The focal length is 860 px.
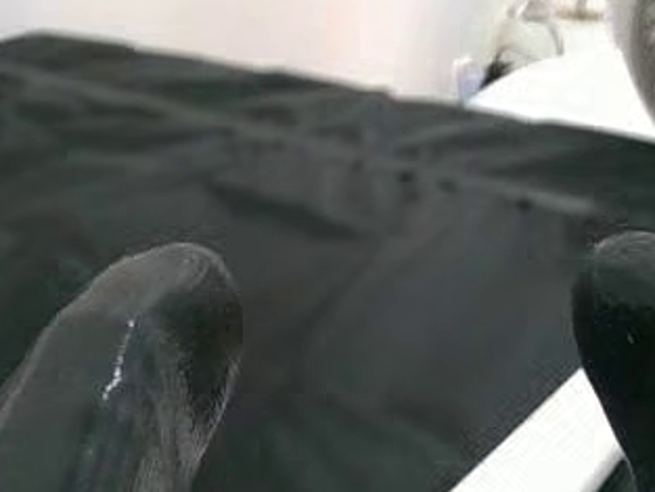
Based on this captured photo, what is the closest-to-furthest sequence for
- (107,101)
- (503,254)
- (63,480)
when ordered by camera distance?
(63,480), (503,254), (107,101)

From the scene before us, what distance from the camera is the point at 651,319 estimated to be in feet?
0.271

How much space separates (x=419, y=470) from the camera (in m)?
0.217

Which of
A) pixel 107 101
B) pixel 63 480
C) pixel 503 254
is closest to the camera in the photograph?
pixel 63 480

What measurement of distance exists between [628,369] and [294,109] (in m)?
0.431

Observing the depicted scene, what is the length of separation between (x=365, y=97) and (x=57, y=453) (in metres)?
0.473

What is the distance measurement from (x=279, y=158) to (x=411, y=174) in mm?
72

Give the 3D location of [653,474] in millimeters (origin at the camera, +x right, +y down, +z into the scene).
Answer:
(32, 23, 85)

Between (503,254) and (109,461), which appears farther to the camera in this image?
(503,254)

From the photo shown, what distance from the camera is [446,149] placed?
0.435 m

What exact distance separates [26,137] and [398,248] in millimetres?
238

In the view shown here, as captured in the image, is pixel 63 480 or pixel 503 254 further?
pixel 503 254

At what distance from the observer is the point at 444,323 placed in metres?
0.285

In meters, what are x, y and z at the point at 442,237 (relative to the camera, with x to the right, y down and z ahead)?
(0.047, -0.004, 0.346)

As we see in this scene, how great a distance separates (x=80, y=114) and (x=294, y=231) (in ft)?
0.668

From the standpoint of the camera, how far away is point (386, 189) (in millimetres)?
394

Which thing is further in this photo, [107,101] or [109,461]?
[107,101]

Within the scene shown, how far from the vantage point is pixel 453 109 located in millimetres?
496

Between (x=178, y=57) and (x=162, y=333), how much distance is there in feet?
1.822

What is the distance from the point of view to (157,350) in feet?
0.246

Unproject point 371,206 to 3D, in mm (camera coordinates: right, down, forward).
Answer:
(20, -18, 378)

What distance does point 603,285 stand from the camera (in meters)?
0.093

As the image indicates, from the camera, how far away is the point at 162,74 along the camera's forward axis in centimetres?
56.9
